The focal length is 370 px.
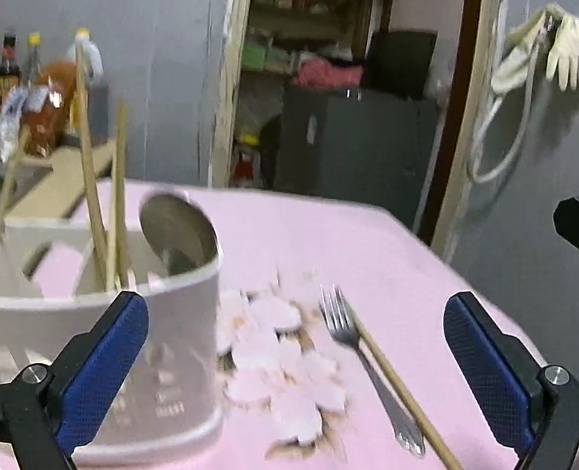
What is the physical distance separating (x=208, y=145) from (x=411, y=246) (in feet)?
1.79

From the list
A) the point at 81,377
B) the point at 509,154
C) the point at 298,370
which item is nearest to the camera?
the point at 81,377

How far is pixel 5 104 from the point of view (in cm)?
54.7

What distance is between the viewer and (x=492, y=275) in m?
1.05

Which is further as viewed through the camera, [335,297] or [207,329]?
[335,297]

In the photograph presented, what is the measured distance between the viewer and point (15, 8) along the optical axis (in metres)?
0.57

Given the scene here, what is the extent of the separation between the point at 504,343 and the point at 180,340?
5.01 inches

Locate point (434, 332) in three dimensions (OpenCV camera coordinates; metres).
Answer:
(0.138, 0.097, 0.330)

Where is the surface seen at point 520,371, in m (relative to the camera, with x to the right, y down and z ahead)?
(0.051, 0.033, 0.068)

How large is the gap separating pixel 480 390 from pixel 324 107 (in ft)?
4.09

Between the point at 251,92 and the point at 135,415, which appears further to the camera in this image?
the point at 251,92

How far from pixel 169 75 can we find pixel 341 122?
2.208 ft

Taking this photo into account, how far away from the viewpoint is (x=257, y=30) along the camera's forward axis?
1841 millimetres

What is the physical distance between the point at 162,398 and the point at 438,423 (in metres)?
0.19

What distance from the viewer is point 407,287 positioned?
40.2cm

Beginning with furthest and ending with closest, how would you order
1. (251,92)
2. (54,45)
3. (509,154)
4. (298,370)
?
(251,92) > (509,154) > (54,45) > (298,370)

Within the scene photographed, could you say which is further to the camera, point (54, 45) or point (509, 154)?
point (509, 154)

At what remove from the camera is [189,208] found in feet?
0.53

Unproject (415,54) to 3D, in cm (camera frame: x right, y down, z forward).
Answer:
(51.2, -71.7, 131.1)

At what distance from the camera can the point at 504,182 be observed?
99.4 cm

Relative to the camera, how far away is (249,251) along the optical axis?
424 mm

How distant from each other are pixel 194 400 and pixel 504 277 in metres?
1.07

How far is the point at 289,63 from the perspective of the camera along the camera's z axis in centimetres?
190.9
